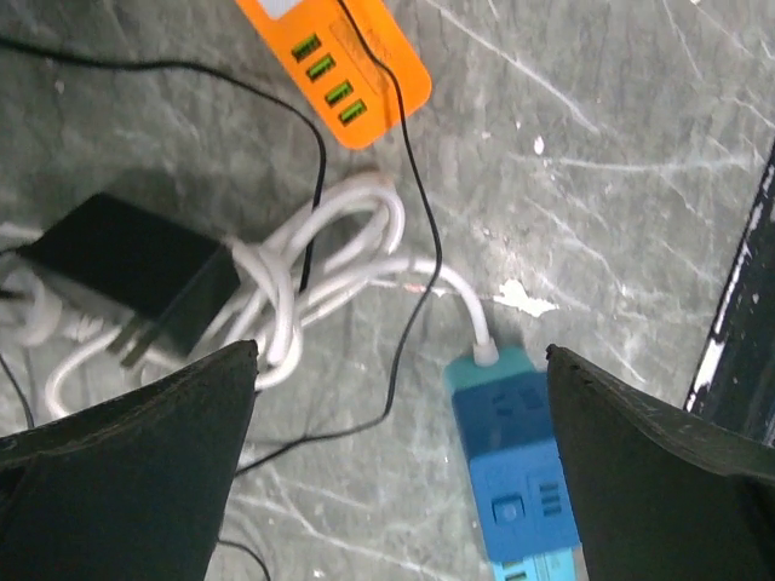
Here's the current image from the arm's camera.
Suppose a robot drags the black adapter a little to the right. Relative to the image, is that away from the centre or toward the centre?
toward the centre
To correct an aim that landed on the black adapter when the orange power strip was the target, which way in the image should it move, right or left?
right
